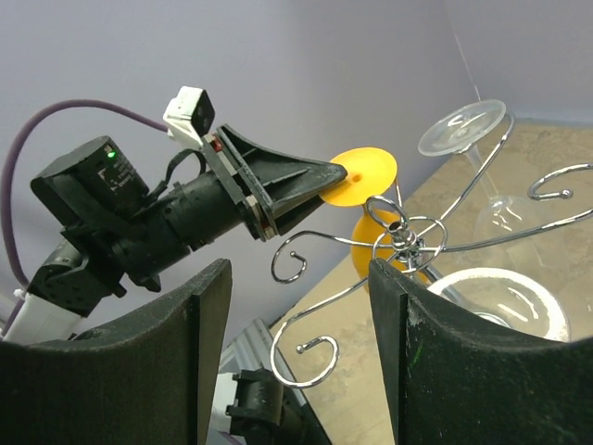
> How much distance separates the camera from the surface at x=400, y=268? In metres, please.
0.268 metres
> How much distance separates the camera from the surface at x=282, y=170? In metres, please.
0.325 metres
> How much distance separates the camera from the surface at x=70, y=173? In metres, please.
0.251 metres
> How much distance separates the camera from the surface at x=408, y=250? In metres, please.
0.262 metres
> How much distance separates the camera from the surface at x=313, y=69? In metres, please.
0.699 metres
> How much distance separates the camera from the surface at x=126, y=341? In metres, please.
0.067 metres
